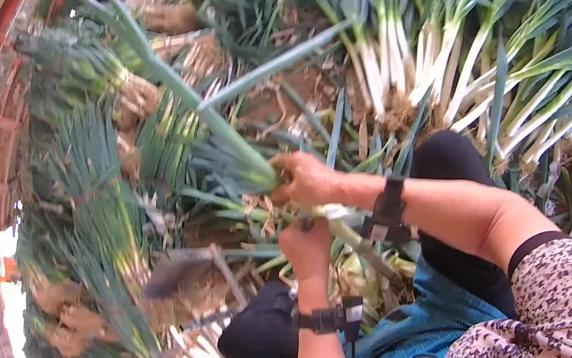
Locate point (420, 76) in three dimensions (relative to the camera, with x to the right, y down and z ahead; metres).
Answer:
(0.402, -0.304, 0.718)

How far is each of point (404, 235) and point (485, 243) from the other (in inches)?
13.42

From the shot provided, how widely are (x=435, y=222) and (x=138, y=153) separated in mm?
1211

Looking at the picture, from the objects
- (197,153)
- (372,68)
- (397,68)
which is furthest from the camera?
(197,153)

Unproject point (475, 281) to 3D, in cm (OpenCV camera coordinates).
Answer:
(26.2, 14.7, 30.1)

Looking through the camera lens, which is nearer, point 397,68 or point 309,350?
point 309,350

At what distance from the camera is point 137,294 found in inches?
41.44

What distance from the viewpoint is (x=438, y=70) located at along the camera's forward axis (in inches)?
26.54

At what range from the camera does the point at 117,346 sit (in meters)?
1.057

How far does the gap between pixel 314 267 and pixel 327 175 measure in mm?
129

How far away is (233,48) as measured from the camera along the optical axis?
1.230 metres

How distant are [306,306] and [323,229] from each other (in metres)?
0.118

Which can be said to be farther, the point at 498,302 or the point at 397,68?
the point at 397,68

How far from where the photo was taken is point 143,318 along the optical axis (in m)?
1.061

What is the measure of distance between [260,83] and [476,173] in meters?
0.999

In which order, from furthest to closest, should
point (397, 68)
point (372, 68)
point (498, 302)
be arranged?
point (372, 68), point (397, 68), point (498, 302)

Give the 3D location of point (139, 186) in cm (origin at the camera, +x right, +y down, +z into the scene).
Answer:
(-67.0, 4.0, 114.3)

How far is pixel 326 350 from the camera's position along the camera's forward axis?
315 millimetres

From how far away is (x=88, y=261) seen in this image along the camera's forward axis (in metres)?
0.966

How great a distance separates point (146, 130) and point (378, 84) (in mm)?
993

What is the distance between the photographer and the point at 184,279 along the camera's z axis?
0.932 metres

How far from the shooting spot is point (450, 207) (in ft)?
0.903
